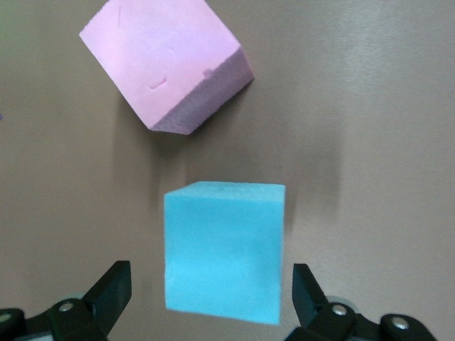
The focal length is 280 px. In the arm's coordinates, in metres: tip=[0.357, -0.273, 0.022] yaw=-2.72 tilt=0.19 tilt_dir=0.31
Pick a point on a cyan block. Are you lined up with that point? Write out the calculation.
Cyan block: pixel (223, 226)
Going straight down, the gripper lands at: (212, 277)
Offset right in the picture ≈ 0.014 m
Offset up in the picture ≈ 0.039 m
Picture right, in the arm's axes = (cos(yaw), sin(yaw)) = (cos(-2.72), sin(-2.72)) = (-0.912, -0.409)
Picture up, in the arm's axes = (-sin(yaw), cos(yaw)) = (0.409, -0.912)
Move = offset right × picture right + offset up × picture up = 0.014 × (-0.912, -0.409) + 0.039 × (0.409, -0.912) = (0.003, -0.041) m
Goal = tip + move = (0.357, -0.273) + (0.003, -0.041) = (0.360, -0.314) m
Length of the move = √(0.003² + (-0.041)²) = 0.041 m
Lined up (within 0.02 m)? 0.041 ≥ 0.02, so no
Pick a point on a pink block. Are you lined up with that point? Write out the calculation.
Pink block: pixel (174, 60)
Going straight down, the gripper lands at: (212, 277)
Offset right in the picture ≈ -0.005 m
Offset up in the picture ≈ 0.115 m
Picture right, in the arm's axes = (cos(yaw), sin(yaw)) = (cos(-2.72), sin(-2.72)) = (-0.912, -0.409)
Picture up, in the arm's axes = (-sin(yaw), cos(yaw)) = (0.409, -0.912)
Move = offset right × picture right + offset up × picture up = -0.005 × (-0.912, -0.409) + 0.115 × (0.409, -0.912) = (0.052, -0.103) m
Goal = tip + move = (0.357, -0.273) + (0.052, -0.103) = (0.409, -0.376) m
Length of the move = √(0.052² + (-0.103)²) = 0.115 m
Lined up (within 0.02 m)? 0.115 ≥ 0.02, so no
